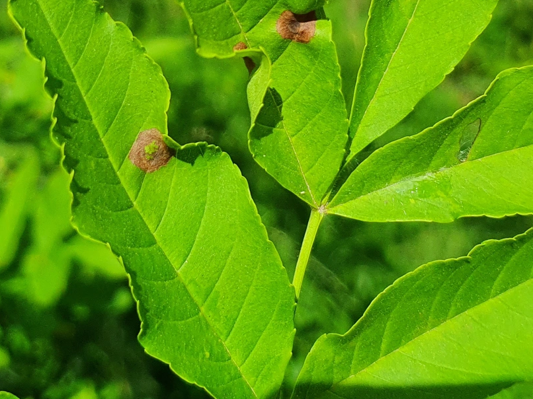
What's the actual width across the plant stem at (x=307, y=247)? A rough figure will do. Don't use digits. Two millimetres.
